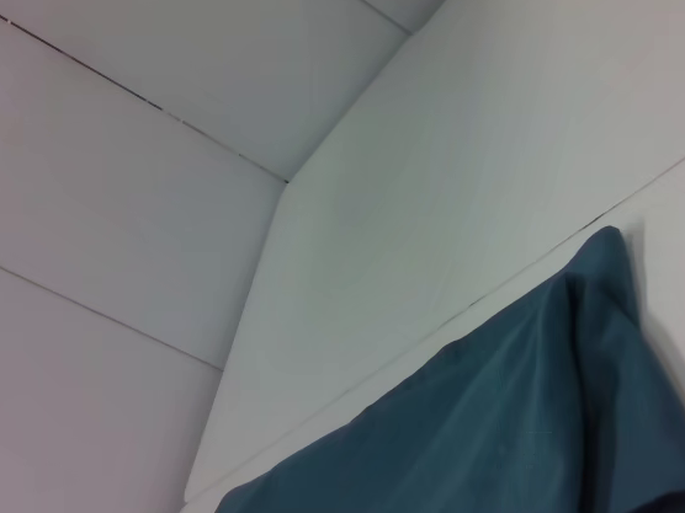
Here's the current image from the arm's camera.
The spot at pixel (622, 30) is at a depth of 54.2 cm.
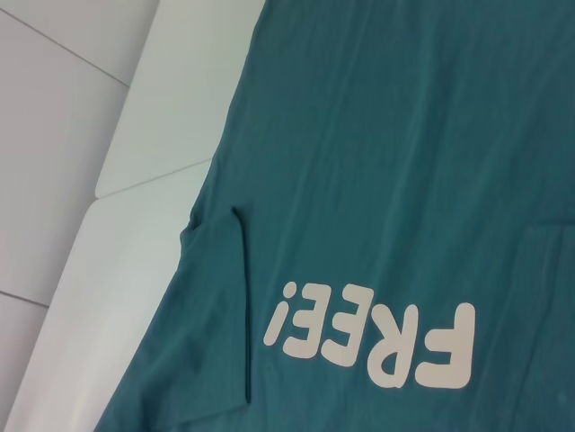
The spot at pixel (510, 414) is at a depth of 26.9 cm.
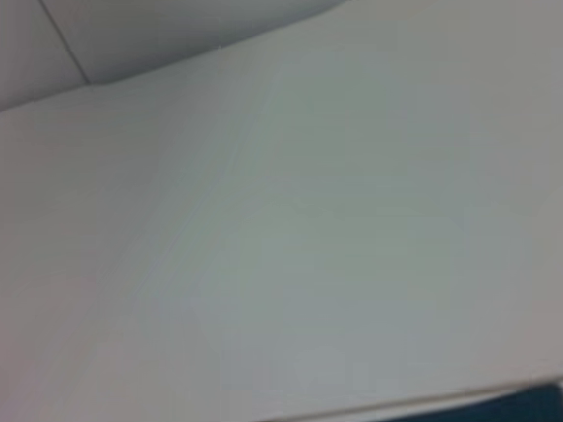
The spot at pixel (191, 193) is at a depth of 55.5 cm.
